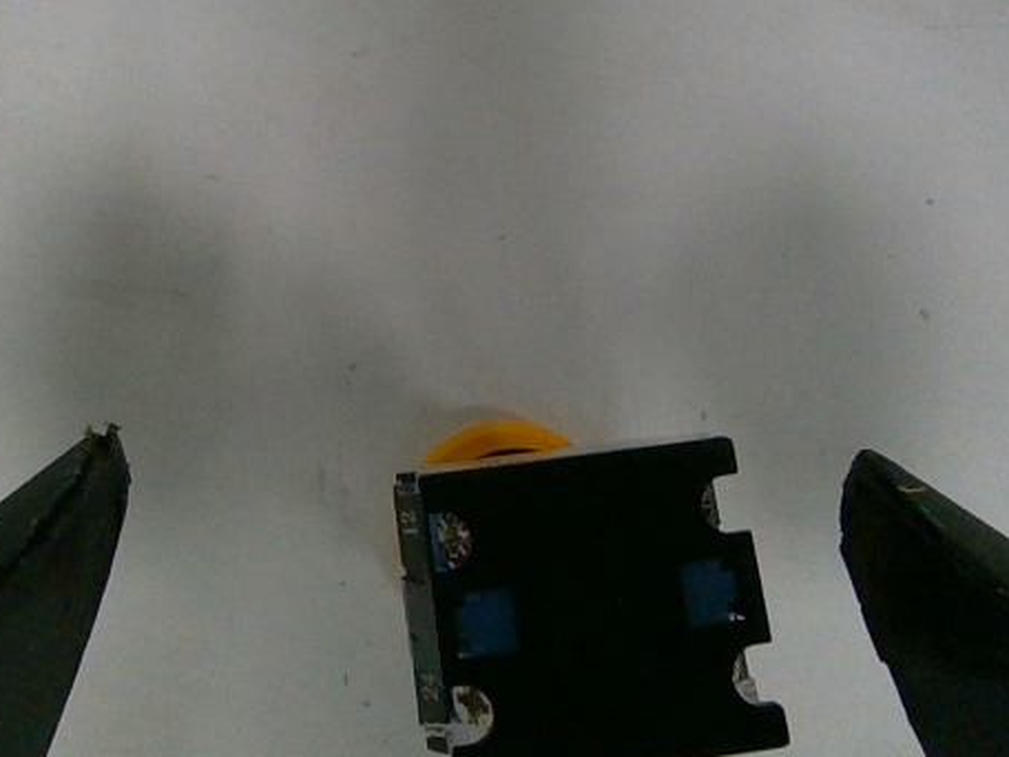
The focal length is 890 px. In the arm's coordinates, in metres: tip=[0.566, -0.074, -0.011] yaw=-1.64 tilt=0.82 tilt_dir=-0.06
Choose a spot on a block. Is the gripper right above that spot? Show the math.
Block: at (587, 598)
Spot straight below the gripper: (470, 441)
Gap right in the picture ≈ 0.010 m
Gap up in the picture ≈ -0.015 m
Picture right, in the arm's axes = (cos(yaw), sin(yaw)) = (cos(-1.64), sin(-1.64)) = (-0.069, -0.998)
Picture up, in the arm's axes = (-sin(yaw), cos(yaw)) = (0.998, -0.069)
Move = gap right × picture right + gap up × picture up = 0.010 × (-0.069, -0.998) + (-0.015) × (0.998, -0.069) = (-0.016, -0.009) m
Goal = tip + move = (0.566, -0.074) + (-0.016, -0.009) = (0.550, -0.083) m
Length of the move = √((-0.016)² + (-0.009)²) = 0.018 m
Lined up (within 0.02 m)? 0.018 < 0.02, so yes
